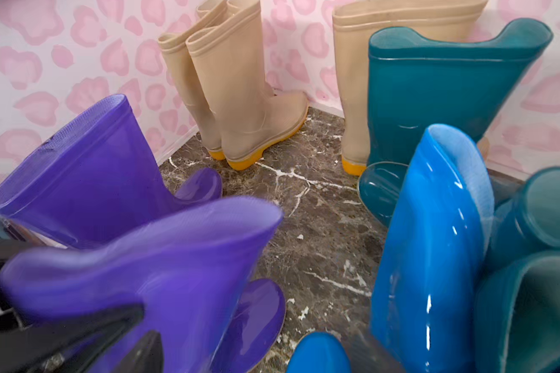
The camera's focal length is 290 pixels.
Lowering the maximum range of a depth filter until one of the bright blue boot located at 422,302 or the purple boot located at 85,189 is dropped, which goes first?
the purple boot
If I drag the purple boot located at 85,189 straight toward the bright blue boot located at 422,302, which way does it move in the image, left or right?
right
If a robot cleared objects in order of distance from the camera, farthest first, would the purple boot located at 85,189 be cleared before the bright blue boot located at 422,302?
yes
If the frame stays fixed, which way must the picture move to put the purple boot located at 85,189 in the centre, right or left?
right
